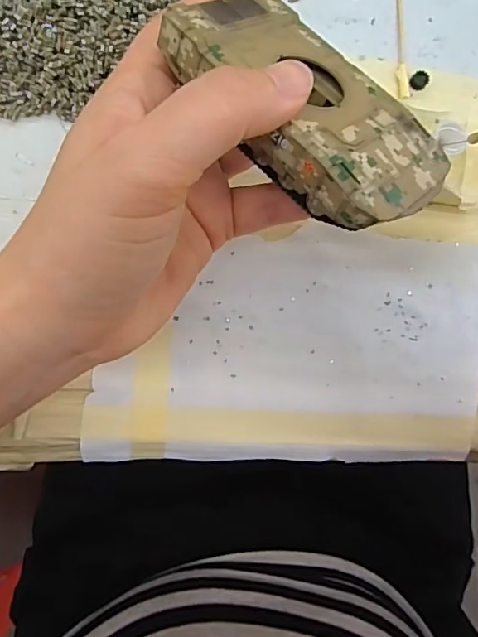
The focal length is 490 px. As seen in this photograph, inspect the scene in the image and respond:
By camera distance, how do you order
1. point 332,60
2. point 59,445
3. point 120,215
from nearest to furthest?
1. point 120,215
2. point 332,60
3. point 59,445

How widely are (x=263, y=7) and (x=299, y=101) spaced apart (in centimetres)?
5.6

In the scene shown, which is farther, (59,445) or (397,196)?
(59,445)

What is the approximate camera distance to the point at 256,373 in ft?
0.775

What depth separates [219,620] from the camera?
30.7cm

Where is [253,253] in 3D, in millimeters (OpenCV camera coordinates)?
(7, -32, 234)

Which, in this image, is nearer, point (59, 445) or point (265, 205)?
point (265, 205)

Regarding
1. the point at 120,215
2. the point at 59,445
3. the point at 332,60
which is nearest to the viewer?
the point at 120,215

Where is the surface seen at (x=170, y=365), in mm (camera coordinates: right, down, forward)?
(-31, 20, 230)

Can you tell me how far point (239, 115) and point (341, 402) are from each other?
0.523 ft

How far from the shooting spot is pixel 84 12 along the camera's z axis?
0.212m

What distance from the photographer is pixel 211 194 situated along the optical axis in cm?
18.2

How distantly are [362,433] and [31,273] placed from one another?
0.563ft

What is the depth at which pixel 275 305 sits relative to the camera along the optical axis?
0.237m

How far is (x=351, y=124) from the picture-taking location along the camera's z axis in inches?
5.60

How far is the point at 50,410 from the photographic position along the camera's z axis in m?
0.221

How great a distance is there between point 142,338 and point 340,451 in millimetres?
121

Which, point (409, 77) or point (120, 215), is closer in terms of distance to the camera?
point (120, 215)

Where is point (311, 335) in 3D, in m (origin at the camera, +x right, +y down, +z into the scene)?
(0.035, 0.007, 0.240)

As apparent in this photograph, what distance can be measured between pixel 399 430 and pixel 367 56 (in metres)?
0.188

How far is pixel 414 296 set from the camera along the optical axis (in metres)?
0.246

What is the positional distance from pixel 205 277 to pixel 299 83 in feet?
0.383

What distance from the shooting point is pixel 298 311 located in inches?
9.39
